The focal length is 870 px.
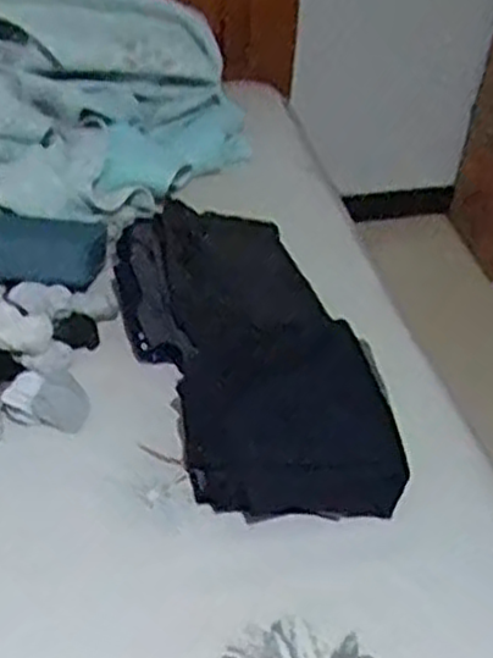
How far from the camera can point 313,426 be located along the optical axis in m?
1.218

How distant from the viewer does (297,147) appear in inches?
72.45

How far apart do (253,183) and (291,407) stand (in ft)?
2.175

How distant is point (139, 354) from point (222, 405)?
0.606 ft

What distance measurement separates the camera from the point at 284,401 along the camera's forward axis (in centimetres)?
126.3

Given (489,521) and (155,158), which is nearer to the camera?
(489,521)

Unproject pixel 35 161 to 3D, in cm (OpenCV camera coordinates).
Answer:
(-38.4, -30.1, 163.3)

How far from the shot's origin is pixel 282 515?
1161 mm

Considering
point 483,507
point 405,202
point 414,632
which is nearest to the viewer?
point 414,632

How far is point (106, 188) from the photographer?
5.373ft

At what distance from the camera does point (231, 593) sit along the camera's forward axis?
1095 mm

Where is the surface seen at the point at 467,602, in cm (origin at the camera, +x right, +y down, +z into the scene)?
(28.0, 34.5, 107.3)

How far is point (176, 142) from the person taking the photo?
1758 mm

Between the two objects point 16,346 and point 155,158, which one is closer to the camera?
point 16,346

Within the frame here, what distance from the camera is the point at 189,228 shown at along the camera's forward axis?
1.500 m

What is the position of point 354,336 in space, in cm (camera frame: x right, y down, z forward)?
(16.7, 1.3, 135.9)

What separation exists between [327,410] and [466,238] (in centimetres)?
119.3

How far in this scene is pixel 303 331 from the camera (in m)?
1.363

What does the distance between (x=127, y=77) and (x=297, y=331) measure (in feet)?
2.198

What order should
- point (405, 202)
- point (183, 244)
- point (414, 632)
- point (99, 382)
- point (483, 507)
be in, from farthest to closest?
point (405, 202), point (183, 244), point (99, 382), point (483, 507), point (414, 632)

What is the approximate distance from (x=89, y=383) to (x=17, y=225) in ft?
1.319

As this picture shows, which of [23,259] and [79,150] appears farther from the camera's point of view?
[79,150]

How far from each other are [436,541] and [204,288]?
54.8cm
